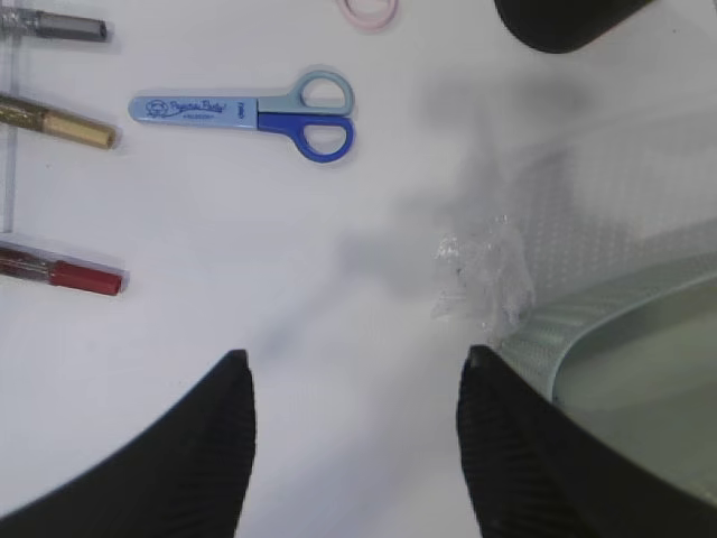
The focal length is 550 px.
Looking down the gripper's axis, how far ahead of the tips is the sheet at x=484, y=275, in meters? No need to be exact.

0.20 m

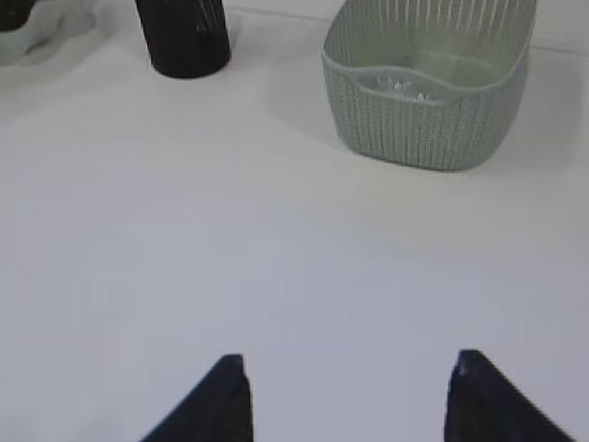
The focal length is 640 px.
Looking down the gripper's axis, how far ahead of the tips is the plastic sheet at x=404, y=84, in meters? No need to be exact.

0.36 m

